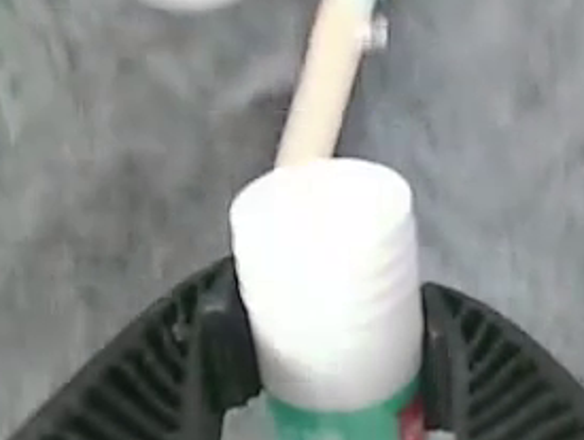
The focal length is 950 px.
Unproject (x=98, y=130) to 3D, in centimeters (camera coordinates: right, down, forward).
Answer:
(-4.6, -2.1, 23.3)

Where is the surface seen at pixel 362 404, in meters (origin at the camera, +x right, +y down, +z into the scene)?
(0.009, 0.023, 0.121)

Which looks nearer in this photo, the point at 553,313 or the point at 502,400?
the point at 502,400

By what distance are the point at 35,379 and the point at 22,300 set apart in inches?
0.74

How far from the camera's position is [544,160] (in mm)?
221

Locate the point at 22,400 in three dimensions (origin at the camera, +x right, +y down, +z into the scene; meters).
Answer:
(-0.063, 0.042, 0.240)

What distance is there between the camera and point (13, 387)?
0.786 feet

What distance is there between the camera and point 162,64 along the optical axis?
23.0 centimetres

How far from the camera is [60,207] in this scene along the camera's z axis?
0.773ft

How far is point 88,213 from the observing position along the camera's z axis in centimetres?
23.5

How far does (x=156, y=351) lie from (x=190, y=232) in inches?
4.61

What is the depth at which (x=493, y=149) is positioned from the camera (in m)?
0.22

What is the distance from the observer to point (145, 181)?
9.16 inches

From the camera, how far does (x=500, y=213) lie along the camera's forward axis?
8.78 inches

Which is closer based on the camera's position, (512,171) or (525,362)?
(525,362)

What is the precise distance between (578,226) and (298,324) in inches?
4.86

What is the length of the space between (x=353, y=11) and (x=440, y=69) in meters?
0.03

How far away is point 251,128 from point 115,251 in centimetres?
4.3

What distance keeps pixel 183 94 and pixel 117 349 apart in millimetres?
124

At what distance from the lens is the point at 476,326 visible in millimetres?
122
